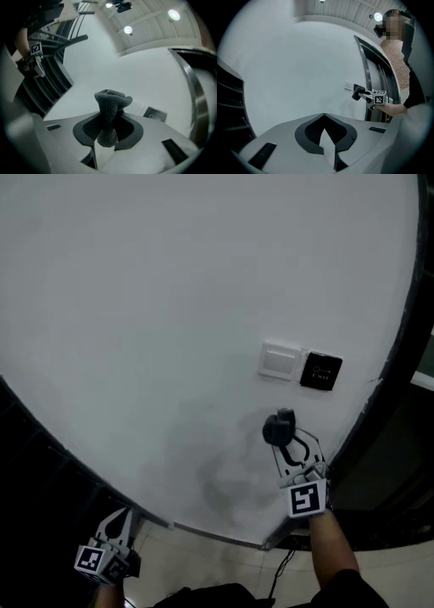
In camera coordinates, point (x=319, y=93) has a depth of 44.3 centimetres.
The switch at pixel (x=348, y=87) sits 50.1 centimetres from the camera.
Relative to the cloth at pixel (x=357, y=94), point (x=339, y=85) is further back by 13.6 centimetres.
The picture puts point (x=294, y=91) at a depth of 41.3 centimetres.
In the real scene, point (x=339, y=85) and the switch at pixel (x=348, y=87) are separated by 10.2 centimetres, point to point.
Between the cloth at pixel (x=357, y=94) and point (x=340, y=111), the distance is 20.9 centimetres.
